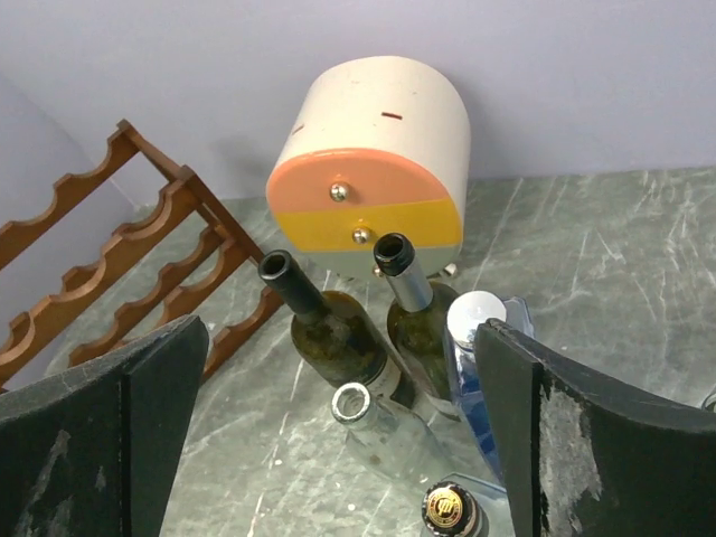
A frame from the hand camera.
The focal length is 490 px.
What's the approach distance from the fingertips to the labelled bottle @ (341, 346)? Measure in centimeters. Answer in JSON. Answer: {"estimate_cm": 14.5}
